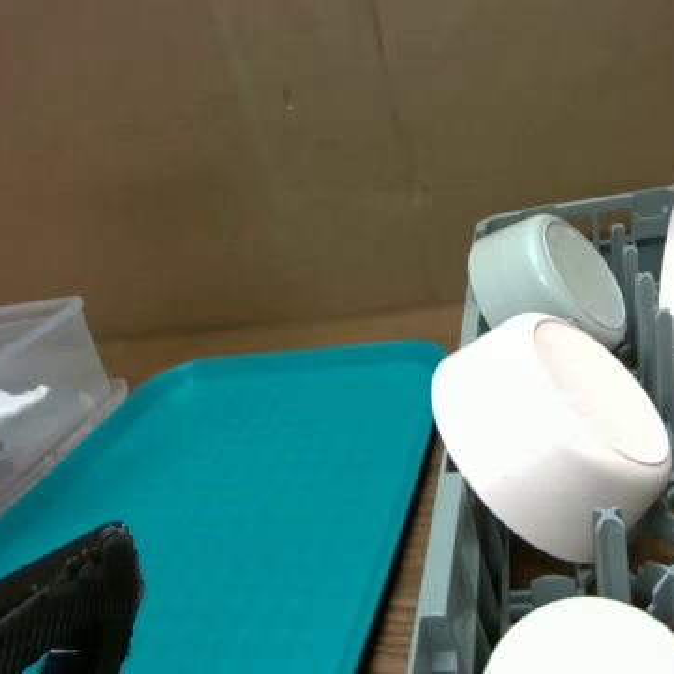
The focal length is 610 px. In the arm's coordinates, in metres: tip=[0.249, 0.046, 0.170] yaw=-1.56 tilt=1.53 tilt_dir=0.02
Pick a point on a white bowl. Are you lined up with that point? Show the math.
White bowl: pixel (555, 440)
Going straight down, the gripper lands: below the image
Offset right in the image: about 0.034 m
Offset up in the image: about 0.119 m
Image right, in the arm's axes = (cos(yaw), sin(yaw)) = (cos(-1.56), sin(-1.56)) = (0.011, -1.000)
Image up, in the arm's axes = (-sin(yaw), cos(yaw)) = (1.000, 0.011)
Move = offset right * image right + offset up * image up = 0.034 * (0.011, -1.000) + 0.119 * (1.000, 0.011) = (0.119, -0.033) m
New position = tip + move = (0.249, 0.046) + (0.119, -0.033) = (0.368, 0.013) m
Length of the move = sqrt(0.119^2 + (-0.033)^2) = 0.123 m
Lined up (within 0.02 m)? 0.123 >= 0.02, so no
